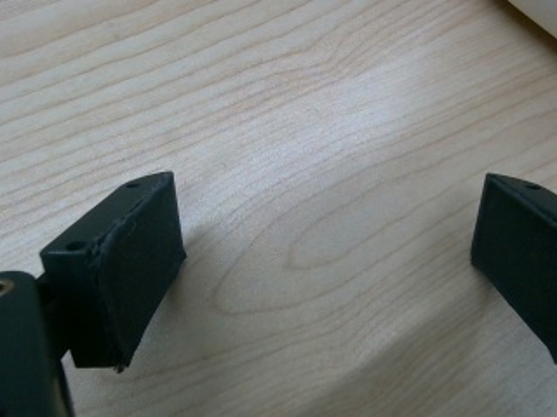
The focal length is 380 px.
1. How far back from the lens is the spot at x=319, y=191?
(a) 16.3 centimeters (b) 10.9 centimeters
b
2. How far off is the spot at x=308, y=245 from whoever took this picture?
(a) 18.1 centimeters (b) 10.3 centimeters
b
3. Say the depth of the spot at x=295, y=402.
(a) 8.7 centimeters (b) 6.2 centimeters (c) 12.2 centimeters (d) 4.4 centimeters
a
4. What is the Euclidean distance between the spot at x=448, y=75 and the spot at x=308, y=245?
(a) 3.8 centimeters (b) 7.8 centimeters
b
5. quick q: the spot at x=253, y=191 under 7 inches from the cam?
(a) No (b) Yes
b
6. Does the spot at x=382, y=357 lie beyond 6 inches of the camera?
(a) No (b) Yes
a
